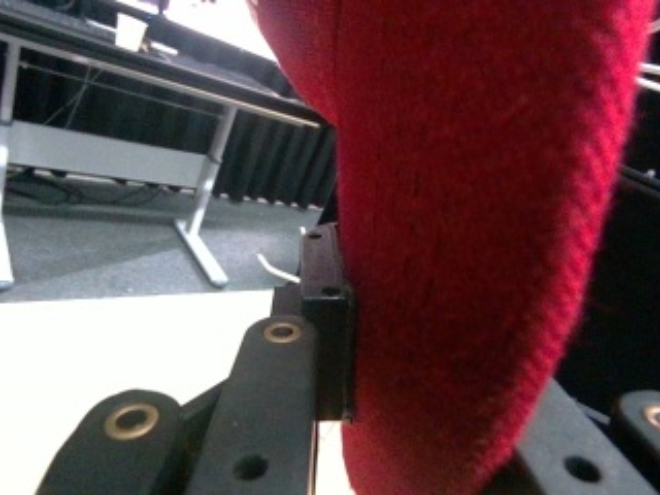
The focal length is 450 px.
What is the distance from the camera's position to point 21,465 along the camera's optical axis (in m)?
0.322

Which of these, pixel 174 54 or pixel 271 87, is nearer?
pixel 174 54

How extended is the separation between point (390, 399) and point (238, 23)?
1.808 metres

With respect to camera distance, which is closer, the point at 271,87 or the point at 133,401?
the point at 133,401

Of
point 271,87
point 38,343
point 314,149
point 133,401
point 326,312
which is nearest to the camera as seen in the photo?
point 133,401

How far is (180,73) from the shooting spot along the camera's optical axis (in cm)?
107.8

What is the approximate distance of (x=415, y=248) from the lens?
6.2cm

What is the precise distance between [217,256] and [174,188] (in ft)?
2.062

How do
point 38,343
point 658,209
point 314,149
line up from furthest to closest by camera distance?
point 314,149 → point 658,209 → point 38,343

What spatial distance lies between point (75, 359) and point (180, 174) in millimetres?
1468

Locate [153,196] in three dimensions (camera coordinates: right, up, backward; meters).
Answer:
(-0.871, 0.249, -2.169)

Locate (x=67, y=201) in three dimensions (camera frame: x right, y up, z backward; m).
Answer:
(-1.096, 0.194, -1.812)

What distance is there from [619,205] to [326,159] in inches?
69.65

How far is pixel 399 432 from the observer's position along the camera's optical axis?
7.4 cm

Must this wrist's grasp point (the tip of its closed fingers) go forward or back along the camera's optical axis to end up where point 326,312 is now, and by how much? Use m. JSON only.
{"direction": "back", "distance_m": 0.024}

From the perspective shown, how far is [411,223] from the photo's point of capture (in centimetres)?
6.2

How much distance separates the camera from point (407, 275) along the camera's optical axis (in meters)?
0.065

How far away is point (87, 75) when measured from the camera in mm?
1598

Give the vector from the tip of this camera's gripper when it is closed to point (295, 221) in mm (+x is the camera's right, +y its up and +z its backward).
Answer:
(-205, 148, -2539)

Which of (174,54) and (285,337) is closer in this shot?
(285,337)

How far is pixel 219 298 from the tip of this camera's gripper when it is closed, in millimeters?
544

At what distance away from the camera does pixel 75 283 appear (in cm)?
139.4

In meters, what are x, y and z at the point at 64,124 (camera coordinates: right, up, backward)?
(-1.025, 0.475, -1.679)

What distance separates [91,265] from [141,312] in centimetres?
115.5

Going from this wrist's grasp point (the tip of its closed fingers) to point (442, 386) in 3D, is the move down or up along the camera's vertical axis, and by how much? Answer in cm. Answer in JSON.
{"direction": "down", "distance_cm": 2.4}

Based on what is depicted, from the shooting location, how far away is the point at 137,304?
537 millimetres

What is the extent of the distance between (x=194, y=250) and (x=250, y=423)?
1.846m
